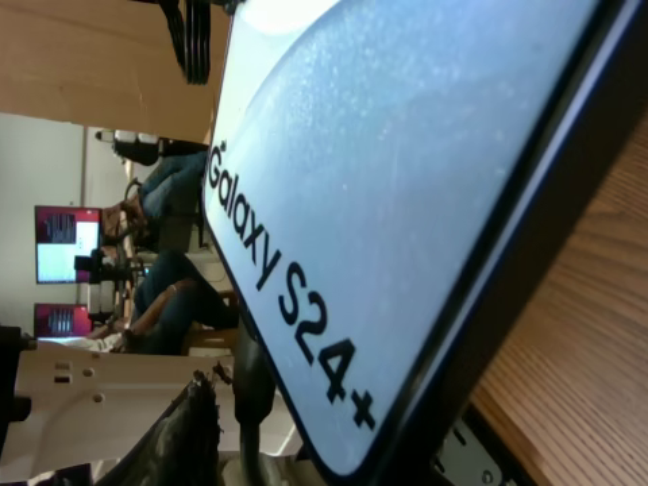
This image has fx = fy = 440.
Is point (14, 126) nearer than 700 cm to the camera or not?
Yes
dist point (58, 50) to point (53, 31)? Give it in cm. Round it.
3 cm
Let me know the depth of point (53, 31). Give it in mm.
649 mm
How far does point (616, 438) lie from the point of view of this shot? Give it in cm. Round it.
31 cm
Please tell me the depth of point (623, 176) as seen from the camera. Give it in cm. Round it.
31 cm
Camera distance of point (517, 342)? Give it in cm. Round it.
37 cm
